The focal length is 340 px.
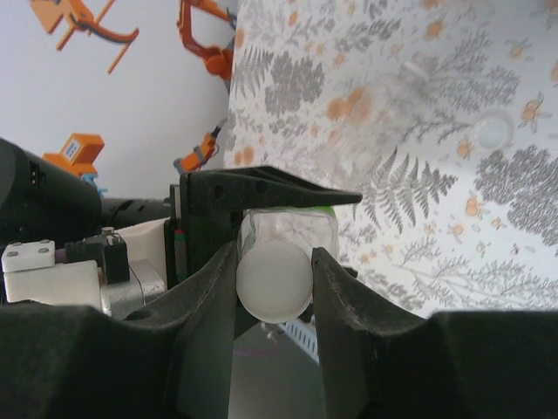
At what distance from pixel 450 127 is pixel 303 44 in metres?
0.285

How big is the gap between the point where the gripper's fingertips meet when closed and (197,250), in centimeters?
5.7

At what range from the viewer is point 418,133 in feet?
1.245

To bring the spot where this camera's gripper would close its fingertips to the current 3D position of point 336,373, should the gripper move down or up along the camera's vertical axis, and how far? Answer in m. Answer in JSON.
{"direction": "down", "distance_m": 0.023}

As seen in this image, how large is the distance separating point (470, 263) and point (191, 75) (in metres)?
0.648

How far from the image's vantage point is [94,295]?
0.432 feet

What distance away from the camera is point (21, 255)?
119 mm

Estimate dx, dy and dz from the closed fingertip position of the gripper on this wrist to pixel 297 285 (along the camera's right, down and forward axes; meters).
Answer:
(0.009, 0.012, -0.010)

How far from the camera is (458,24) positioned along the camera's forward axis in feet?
1.116

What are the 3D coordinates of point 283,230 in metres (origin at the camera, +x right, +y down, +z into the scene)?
(0.002, 0.012, 0.178)

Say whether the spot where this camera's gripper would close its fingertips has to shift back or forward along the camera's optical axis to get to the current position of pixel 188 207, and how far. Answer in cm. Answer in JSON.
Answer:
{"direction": "forward", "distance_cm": 2.9}

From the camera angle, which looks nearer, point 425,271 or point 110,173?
point 425,271

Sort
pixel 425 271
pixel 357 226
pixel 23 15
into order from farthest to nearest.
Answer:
1. pixel 23 15
2. pixel 357 226
3. pixel 425 271

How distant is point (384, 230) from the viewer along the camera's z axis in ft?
1.385

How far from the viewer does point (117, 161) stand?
69.3 cm

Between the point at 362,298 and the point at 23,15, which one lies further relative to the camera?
the point at 23,15

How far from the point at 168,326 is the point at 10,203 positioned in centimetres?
15.3

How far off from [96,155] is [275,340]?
1.617 ft

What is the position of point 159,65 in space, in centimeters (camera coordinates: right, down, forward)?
(-24.8, -28.9, 69.4)

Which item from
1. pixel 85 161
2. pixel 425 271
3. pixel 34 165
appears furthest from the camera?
pixel 85 161

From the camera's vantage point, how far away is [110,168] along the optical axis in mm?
688

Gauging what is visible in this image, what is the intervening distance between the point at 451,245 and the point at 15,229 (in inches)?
14.27

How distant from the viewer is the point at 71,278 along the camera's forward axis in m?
0.127

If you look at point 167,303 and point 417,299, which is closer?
point 167,303

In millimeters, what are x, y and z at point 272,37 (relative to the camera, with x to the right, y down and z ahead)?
(-14, -298, 598)

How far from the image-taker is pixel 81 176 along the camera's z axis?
66.0cm

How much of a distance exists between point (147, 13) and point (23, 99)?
27.5 cm
